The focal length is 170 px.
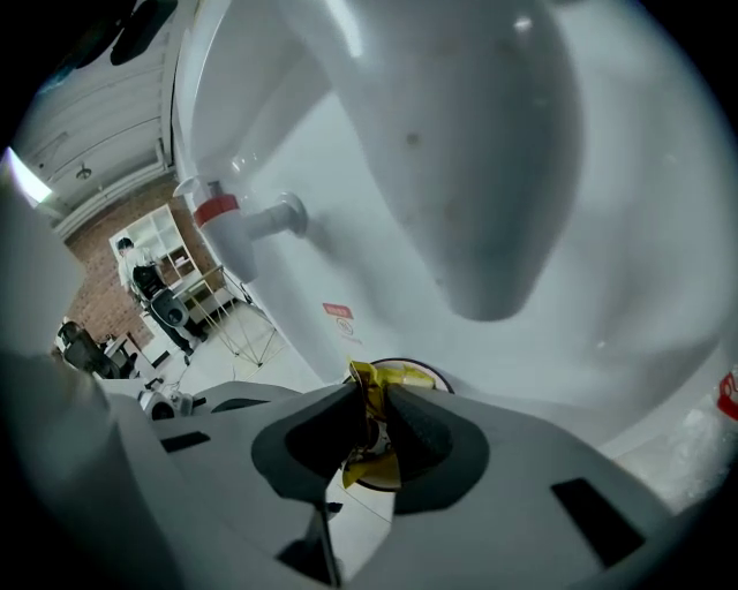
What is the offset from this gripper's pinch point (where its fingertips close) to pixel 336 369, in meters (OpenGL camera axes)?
(-0.040, -0.043, -0.113)

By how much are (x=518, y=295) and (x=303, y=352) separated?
0.214m

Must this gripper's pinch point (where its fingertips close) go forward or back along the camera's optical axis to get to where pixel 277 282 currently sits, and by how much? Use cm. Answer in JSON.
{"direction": "forward", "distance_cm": 5.5}

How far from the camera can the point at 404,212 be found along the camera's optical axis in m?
0.066

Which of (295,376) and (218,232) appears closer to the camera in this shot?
(218,232)

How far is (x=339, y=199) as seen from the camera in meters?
0.081

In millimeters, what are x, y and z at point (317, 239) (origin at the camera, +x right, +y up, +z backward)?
(-35, 38, -108)

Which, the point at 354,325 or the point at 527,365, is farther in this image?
the point at 354,325

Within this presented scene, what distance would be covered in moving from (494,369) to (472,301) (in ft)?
0.153

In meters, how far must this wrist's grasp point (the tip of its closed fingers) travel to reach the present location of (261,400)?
0.093

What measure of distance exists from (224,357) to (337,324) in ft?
6.440

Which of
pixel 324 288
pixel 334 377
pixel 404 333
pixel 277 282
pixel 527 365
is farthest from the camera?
pixel 334 377

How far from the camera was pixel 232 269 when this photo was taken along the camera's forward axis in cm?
8.0

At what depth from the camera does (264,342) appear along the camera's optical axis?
1.373 m

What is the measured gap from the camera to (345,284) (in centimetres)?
11.7

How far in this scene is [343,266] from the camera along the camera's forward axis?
109 millimetres

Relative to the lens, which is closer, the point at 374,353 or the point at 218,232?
the point at 218,232

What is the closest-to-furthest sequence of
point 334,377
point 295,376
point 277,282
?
point 277,282 < point 334,377 < point 295,376

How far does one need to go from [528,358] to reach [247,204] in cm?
22.8

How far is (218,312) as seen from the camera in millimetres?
2439

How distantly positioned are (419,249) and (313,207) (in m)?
0.068

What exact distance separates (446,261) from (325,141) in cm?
7.8

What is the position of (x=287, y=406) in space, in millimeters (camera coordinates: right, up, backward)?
(-40, -53, -71)

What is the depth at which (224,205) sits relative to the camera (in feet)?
0.222

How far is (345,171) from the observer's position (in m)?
0.069

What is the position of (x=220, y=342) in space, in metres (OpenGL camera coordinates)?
(-1.788, -0.543, -1.648)

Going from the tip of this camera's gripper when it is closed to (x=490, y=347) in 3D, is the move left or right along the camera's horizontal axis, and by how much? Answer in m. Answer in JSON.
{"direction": "right", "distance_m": 0.067}
